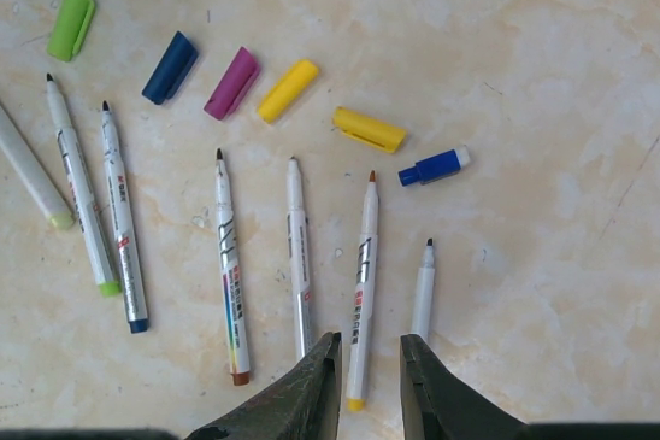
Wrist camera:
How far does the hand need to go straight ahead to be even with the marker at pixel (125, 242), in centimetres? 10.8 centimetres
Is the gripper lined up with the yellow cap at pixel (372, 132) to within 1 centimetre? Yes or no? No
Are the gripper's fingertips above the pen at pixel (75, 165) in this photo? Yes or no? No
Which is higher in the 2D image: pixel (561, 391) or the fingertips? The fingertips
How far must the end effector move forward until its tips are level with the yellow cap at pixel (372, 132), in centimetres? 14.9 centimetres
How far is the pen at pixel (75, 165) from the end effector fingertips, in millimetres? 227 millimetres
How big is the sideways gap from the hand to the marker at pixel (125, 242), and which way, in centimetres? Left: 14.4 centimetres
